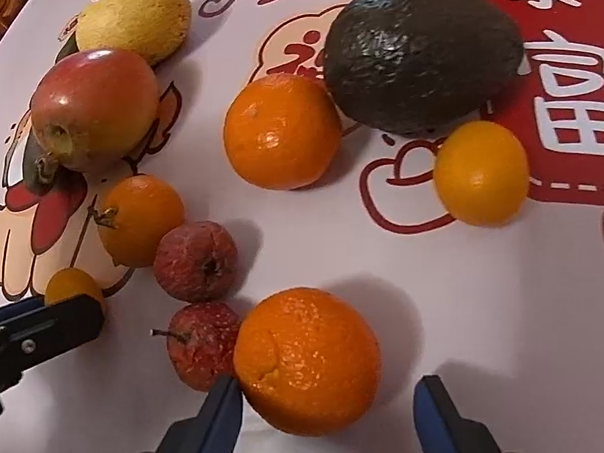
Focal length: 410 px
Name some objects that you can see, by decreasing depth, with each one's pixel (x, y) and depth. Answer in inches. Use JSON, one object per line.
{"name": "dark green avocado", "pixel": [40, 171], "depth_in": 6.9}
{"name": "red apple", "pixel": [91, 109], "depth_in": 6.1}
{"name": "orange fruit", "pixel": [133, 218], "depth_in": 5.7}
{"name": "small red fruit", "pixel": [194, 262], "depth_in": 5.5}
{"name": "orange fruit", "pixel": [281, 131], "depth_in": 5.2}
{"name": "small red fruit", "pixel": [201, 339], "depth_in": 5.1}
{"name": "orange fruit", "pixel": [481, 175], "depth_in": 4.5}
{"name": "orange fruit", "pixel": [307, 362], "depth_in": 4.1}

